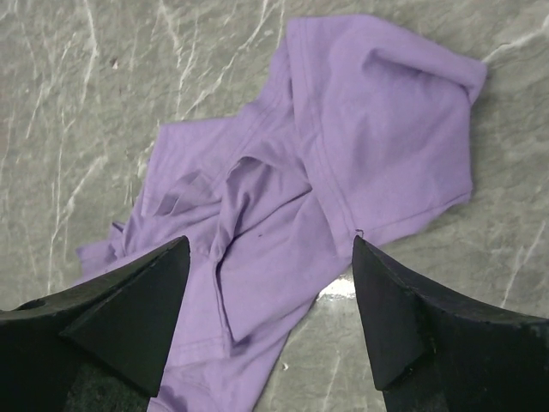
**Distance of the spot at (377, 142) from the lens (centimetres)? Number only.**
24.8

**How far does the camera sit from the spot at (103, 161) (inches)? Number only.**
16.2

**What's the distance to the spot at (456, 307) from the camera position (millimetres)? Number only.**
73

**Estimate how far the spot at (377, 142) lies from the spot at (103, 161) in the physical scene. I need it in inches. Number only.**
13.1

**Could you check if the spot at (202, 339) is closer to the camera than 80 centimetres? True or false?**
True

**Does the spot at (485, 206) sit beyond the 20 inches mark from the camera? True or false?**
False

